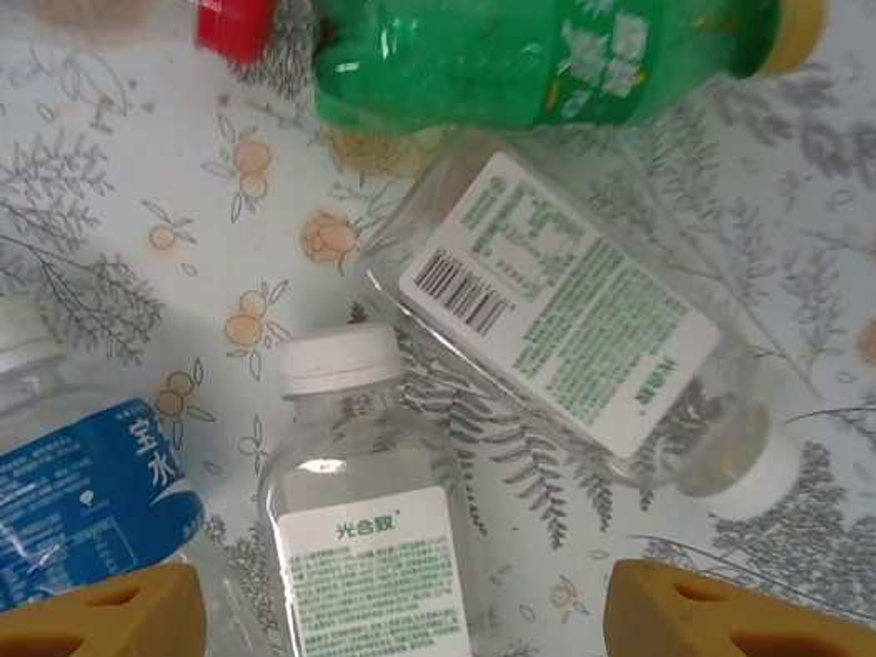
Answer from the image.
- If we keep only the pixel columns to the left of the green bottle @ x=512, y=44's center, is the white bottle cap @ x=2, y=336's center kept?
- Yes
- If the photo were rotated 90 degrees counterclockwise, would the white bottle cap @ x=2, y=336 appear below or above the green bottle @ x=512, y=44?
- Below
